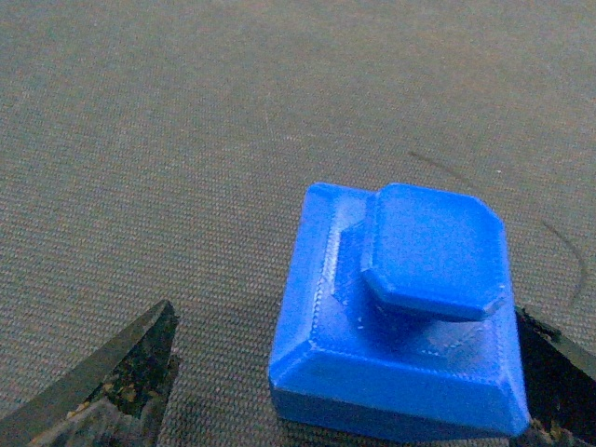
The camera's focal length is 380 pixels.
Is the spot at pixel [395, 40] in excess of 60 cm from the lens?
Nope
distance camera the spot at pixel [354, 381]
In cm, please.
From the lens, the spot at pixel [354, 381] is about 6.6 cm away.
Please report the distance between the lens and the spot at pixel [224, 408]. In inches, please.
The spot at pixel [224, 408] sits 4.7 in from the camera.
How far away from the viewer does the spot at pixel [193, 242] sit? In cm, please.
The spot at pixel [193, 242] has a depth from the camera of 15.5 cm.
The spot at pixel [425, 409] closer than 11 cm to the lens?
Yep
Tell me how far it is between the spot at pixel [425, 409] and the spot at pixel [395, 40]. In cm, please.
Taking depth into account, the spot at pixel [425, 409] and the spot at pixel [395, 40] are 26.5 cm apart.
